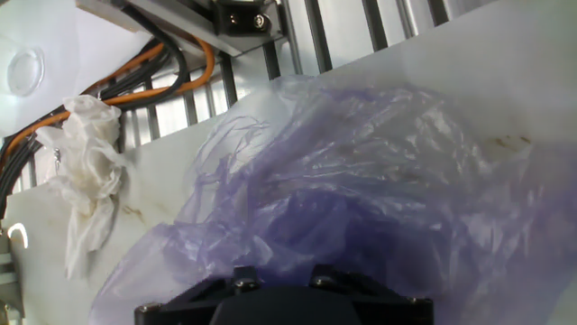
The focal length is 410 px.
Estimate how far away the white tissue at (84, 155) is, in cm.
35.5
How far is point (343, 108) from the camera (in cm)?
24.5
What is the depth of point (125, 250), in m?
0.35
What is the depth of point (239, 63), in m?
0.32
